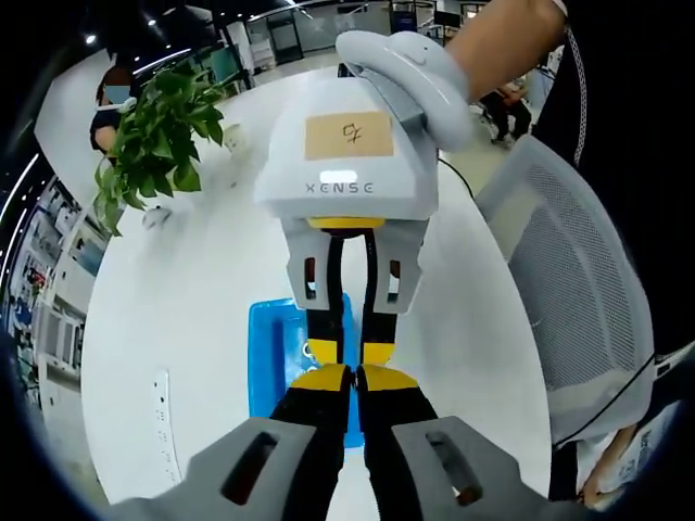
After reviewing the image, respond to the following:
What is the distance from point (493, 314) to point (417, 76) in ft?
0.98

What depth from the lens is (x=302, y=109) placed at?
0.202ft

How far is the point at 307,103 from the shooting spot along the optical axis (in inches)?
2.42

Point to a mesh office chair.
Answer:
(586,272)

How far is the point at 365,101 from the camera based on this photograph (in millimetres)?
59

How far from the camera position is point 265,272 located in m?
0.34

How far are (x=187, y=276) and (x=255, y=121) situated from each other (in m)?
0.65

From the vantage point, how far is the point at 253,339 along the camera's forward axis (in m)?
0.24

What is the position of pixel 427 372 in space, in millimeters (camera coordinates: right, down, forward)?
(90, 132, 240)

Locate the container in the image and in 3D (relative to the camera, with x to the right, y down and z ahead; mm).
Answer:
(273,359), at (-100, 125, 261)

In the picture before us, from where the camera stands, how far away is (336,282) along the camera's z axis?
0.488ft

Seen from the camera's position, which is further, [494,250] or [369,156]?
[494,250]

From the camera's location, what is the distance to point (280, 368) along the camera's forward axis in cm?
25.9

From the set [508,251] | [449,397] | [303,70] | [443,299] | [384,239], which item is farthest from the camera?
[303,70]

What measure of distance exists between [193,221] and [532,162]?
0.68m

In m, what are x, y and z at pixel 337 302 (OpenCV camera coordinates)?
(-0.010, 0.027, 0.149)

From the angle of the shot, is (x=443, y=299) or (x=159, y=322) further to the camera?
(x=159, y=322)

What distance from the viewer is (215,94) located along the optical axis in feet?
1.08

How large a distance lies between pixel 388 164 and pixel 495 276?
1.001 feet
